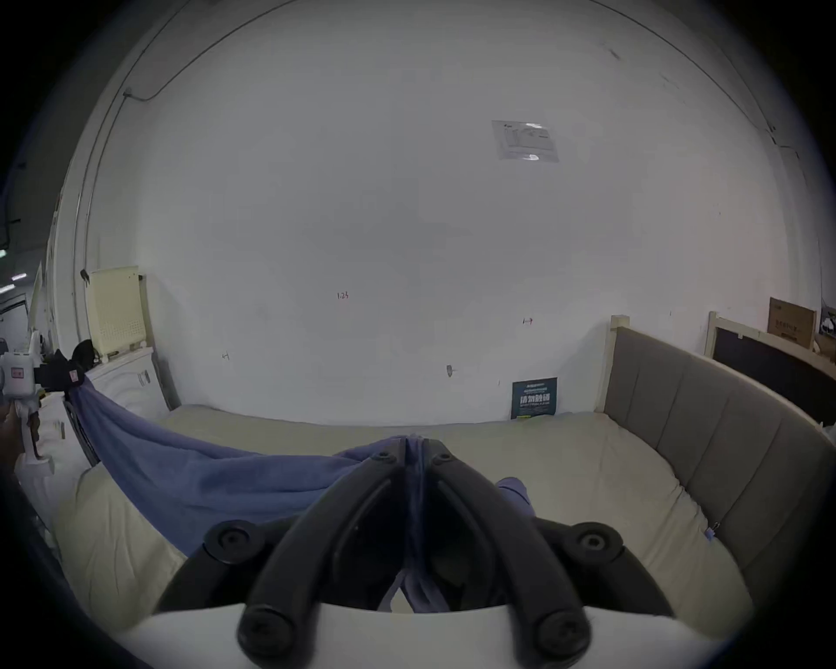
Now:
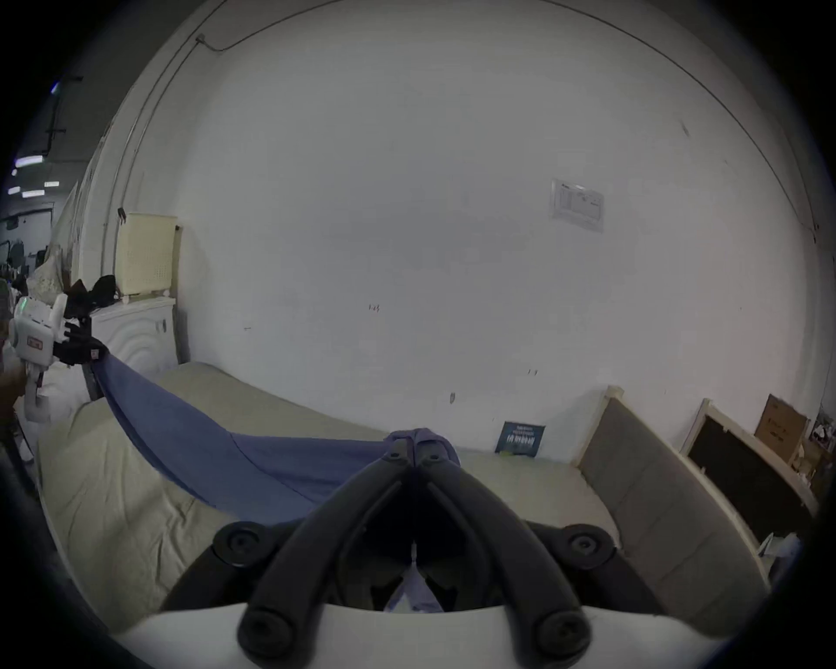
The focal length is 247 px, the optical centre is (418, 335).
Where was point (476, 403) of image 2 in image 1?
[475, 370]
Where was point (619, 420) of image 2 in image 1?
[634, 348]
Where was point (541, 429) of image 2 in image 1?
[553, 381]
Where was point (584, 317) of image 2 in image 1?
[564, 250]
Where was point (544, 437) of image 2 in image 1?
[558, 389]
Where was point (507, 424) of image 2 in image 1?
[516, 384]
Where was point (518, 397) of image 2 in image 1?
[519, 352]
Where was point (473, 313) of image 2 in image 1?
[447, 274]
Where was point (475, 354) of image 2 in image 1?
[460, 317]
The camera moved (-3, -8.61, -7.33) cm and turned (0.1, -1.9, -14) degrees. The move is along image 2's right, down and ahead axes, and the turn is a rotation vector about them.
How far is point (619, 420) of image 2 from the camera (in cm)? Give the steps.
In image 1: (634, 348)
Lens distortion: too large to triangulate
Depth by eye ≈ 61.7 cm
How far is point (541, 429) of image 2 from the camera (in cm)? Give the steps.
In image 1: (553, 381)
Lens distortion: too large to triangulate
Depth by eye ≈ 85.8 cm
